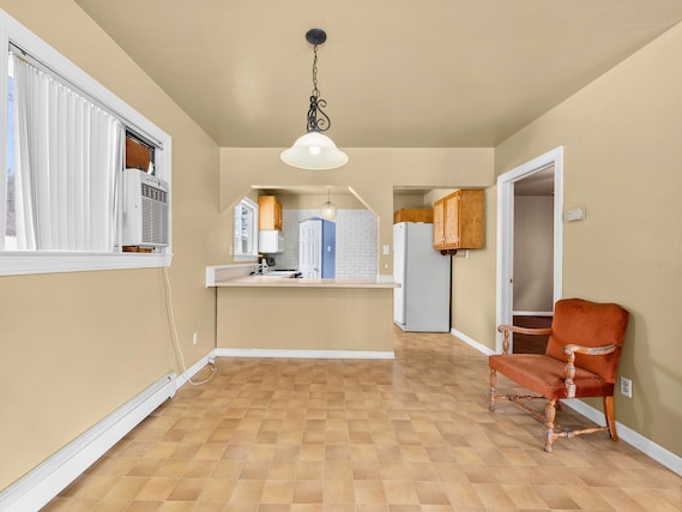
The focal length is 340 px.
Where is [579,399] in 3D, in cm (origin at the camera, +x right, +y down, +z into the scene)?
(183, 111, 270)

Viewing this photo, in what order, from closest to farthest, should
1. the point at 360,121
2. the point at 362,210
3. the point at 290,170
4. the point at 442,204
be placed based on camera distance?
the point at 360,121 < the point at 290,170 < the point at 442,204 < the point at 362,210

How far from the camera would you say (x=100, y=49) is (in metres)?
1.93

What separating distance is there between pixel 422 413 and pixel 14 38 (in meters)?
3.15

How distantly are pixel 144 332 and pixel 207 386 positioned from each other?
88cm

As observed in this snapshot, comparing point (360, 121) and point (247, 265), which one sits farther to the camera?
point (247, 265)

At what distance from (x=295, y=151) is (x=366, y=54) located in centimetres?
79

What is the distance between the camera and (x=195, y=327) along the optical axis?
11.1ft

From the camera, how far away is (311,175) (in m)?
3.98

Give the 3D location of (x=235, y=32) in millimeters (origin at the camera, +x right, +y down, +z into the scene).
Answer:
(-616, -1296, 1960)

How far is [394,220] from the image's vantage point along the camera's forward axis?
246 inches

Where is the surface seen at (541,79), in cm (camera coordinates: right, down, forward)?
(144, -127, 252)

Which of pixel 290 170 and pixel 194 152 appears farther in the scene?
pixel 290 170

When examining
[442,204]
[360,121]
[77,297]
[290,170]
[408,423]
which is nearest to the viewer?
[77,297]

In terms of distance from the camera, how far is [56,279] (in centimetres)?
165

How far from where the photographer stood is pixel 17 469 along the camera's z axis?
4.69 feet

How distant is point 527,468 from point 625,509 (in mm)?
412

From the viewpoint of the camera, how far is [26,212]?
1508 millimetres

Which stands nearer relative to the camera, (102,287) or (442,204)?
(102,287)

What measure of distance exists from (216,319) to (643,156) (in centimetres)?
401

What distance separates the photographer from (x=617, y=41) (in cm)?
210

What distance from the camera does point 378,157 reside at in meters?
4.02

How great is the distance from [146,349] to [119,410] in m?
0.47
